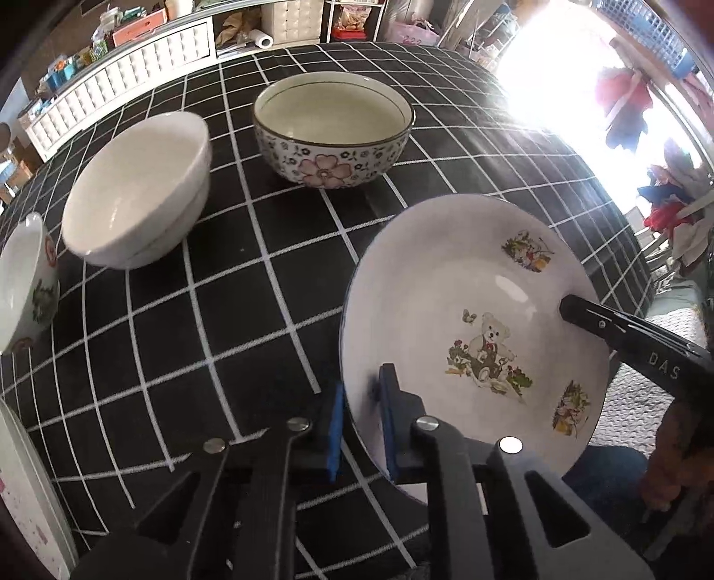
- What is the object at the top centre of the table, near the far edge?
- It is a bowl with a floral pattern on the outside.
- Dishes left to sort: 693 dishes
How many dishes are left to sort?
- 693 dishes
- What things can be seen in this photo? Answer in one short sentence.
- There are several bowls, a decorated plate, black gripper parts, a person's hand and a black table surface with white grid lines.
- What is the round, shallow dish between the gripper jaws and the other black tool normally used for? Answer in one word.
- Eating
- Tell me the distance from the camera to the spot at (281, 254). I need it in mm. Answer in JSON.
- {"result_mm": 162}
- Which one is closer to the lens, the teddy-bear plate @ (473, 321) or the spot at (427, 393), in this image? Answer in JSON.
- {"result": "spot at (427, 393)"}
